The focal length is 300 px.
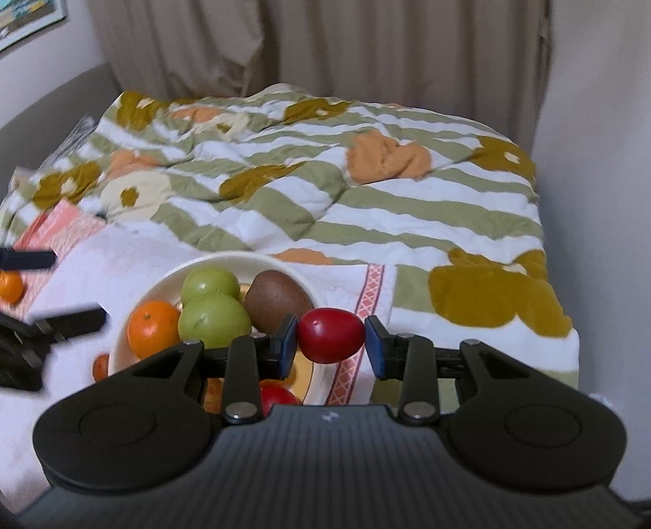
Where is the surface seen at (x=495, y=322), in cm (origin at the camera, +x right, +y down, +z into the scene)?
(21.2, 9.2, 33.7)

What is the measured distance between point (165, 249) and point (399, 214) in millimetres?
465

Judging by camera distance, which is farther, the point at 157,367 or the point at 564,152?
the point at 564,152

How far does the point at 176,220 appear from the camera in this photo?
667 millimetres

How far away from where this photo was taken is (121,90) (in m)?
1.277

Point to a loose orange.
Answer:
(10,285)

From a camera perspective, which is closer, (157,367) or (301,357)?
(157,367)

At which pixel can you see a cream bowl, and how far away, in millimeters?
(161, 287), 263 millimeters

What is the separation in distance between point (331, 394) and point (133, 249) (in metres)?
0.325

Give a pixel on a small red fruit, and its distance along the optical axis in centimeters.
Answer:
[330, 334], 13.2 centimeters

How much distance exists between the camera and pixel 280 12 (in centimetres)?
93.4

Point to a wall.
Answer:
(602,163)

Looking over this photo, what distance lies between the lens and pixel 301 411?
0.058 meters

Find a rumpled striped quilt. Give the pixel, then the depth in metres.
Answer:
(366,212), 0.655 metres

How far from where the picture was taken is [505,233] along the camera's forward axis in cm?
55.0

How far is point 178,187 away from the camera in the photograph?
732 mm

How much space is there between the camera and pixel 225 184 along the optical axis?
72.1cm

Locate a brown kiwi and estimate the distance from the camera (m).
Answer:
(279, 303), 0.228 m

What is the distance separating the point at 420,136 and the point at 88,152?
1262 mm

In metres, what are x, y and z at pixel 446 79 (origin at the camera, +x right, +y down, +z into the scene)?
(0.474, -0.686, 1.012)

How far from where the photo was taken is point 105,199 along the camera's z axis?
2.385 ft

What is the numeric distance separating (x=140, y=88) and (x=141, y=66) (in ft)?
0.446
